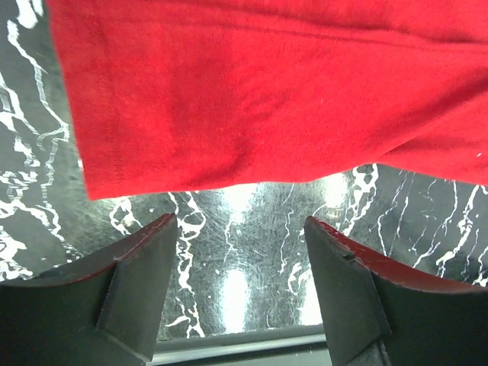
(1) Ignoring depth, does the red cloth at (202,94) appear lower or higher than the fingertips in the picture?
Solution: higher
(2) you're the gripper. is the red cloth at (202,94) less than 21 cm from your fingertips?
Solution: yes
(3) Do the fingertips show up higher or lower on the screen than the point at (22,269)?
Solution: higher
